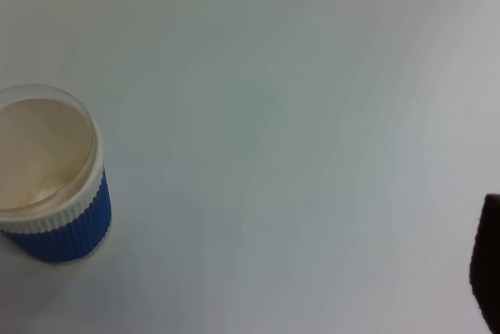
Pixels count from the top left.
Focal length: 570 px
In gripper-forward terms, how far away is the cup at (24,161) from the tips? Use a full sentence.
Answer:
Counting only the direction the gripper points, the cup at (24,161) is ahead of the jaw tips by 171 millimeters.
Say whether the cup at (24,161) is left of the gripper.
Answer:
yes
